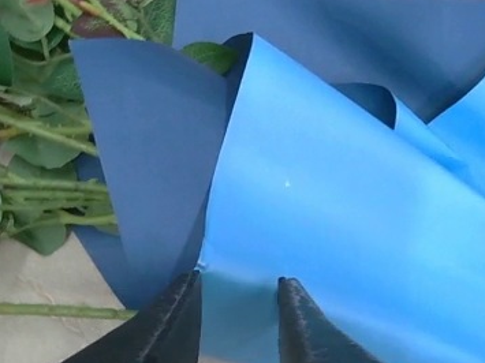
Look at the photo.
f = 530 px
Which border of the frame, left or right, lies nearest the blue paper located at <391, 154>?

right

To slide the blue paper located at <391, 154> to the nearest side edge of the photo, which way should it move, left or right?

right

